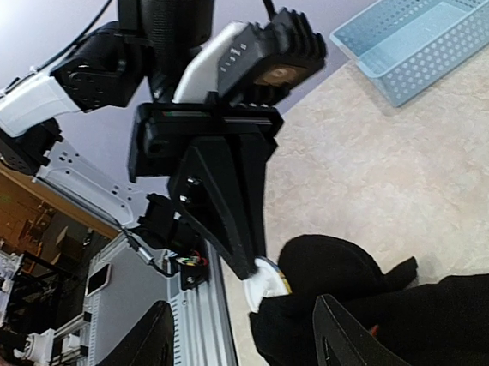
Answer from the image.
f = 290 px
The brooch is positioned to the gripper's right.
Counting only the direction the gripper points, the brooch is ahead of the jaw tips by 3.6 cm.
